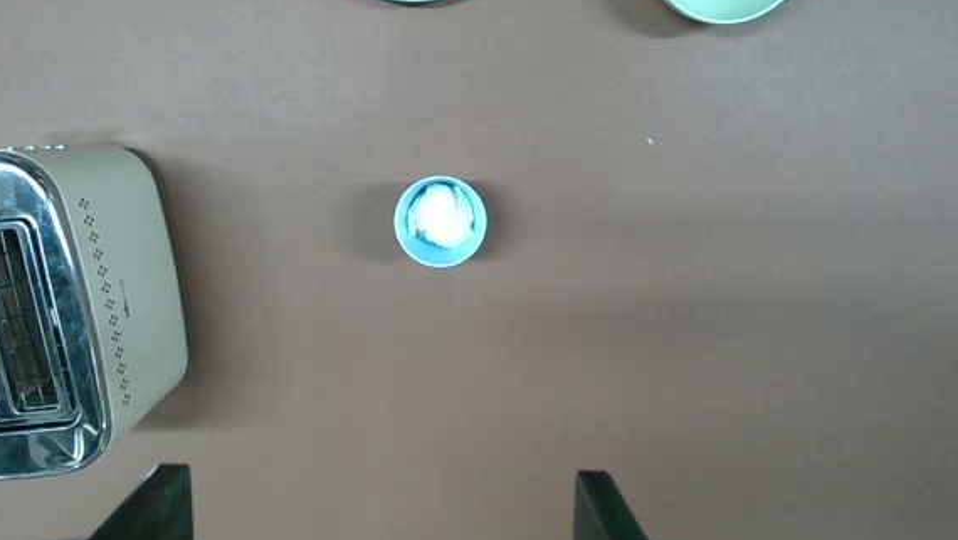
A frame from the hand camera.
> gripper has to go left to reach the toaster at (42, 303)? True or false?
True.
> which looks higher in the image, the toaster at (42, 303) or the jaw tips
The toaster at (42, 303).
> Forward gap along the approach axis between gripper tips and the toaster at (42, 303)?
31.2 centimeters.
